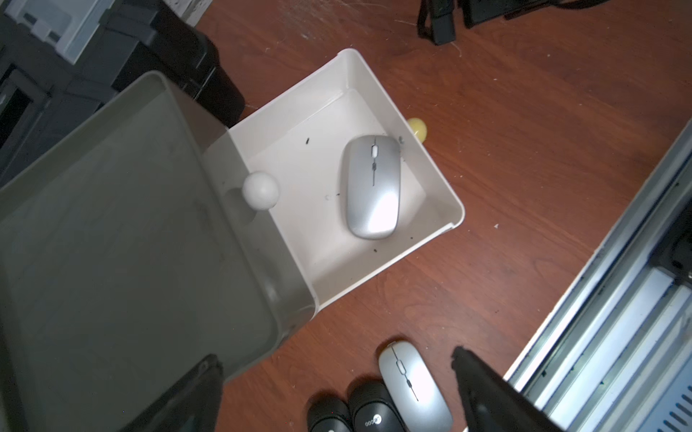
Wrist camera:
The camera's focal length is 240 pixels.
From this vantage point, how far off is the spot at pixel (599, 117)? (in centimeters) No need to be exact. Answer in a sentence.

The camera is separated from the spot at pixel (599, 117) by 31 cm.

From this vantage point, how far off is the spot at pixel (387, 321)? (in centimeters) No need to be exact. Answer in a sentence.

The camera is separated from the spot at pixel (387, 321) by 33 cm.

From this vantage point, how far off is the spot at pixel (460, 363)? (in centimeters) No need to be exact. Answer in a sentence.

The camera is separated from the spot at pixel (460, 363) by 9 cm.

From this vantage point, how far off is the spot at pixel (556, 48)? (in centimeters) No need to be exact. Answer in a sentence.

The camera is separated from the spot at pixel (556, 48) by 33 cm.

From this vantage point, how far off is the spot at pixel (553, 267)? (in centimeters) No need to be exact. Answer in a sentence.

The camera is separated from the spot at pixel (553, 267) by 30 cm.

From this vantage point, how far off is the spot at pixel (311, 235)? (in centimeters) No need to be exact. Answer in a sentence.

The camera is separated from the spot at pixel (311, 235) by 31 cm.

